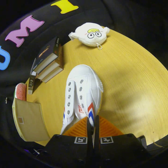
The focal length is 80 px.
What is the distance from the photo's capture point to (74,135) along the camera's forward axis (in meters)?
0.075

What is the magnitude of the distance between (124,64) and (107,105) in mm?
166

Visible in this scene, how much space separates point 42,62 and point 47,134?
0.428 meters

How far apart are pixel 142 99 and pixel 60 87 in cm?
33.2

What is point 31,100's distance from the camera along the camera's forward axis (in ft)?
1.704

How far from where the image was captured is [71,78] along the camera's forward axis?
183 millimetres

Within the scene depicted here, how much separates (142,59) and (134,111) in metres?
0.197

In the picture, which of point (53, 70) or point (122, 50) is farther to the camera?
point (53, 70)

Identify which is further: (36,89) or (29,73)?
(29,73)

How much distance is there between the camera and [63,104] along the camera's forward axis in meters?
0.302

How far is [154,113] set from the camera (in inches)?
4.80

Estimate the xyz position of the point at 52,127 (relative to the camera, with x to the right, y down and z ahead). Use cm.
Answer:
(-16.5, 24.0, 29.4)

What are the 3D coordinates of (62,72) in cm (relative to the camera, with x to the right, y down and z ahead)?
(-11.3, -6.7, 38.7)

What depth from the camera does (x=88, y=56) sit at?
0.334 m

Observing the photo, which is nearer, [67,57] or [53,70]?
[53,70]

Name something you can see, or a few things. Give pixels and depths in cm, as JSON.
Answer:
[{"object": "white shoe", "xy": [82, 93], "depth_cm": 14.8}]

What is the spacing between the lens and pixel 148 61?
17.9cm

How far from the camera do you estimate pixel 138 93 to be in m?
0.170
